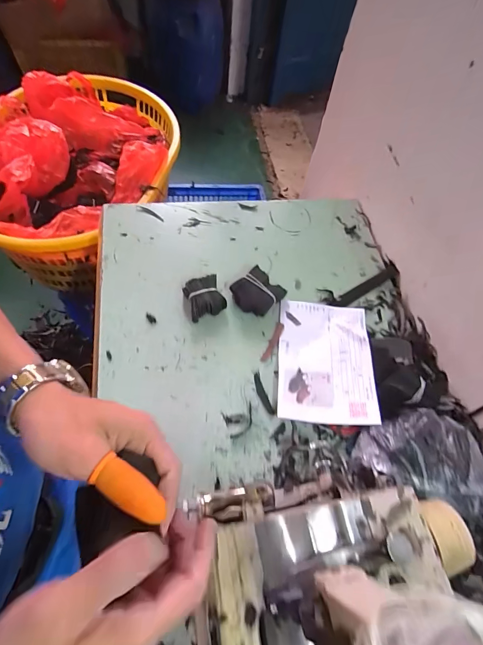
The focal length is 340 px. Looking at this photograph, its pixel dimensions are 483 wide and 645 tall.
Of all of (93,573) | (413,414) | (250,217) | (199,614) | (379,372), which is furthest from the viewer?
(250,217)

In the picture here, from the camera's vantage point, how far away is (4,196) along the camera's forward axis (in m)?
0.74

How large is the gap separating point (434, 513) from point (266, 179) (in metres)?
1.67

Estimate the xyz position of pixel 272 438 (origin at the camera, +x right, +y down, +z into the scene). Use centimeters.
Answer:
(4.4, 16.8, 49.4)

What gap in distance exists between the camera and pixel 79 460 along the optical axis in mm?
216

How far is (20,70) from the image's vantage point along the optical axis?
1.55 m

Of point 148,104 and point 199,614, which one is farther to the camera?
point 148,104

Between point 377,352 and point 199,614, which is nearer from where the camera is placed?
point 199,614

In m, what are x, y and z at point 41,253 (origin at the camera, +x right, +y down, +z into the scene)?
(-0.423, -0.145, 0.720)

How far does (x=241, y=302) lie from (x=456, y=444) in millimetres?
364

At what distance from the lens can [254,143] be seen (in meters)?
1.82

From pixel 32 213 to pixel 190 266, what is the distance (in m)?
0.47

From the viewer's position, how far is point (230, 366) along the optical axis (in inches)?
21.04

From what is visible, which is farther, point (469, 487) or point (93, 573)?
point (469, 487)

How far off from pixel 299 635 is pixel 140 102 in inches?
43.97

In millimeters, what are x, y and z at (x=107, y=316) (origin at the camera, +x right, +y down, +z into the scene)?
(-219, -10, 557)

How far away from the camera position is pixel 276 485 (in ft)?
1.53

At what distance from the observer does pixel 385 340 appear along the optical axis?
22.54 inches

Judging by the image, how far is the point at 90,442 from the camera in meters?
0.22

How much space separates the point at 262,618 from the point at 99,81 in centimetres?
118.3

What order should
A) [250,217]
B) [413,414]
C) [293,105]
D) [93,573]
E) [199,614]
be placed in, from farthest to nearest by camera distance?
1. [293,105]
2. [250,217]
3. [413,414]
4. [199,614]
5. [93,573]

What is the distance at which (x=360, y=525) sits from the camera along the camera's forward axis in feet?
1.09

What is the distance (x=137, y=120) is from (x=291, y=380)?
82.2 cm
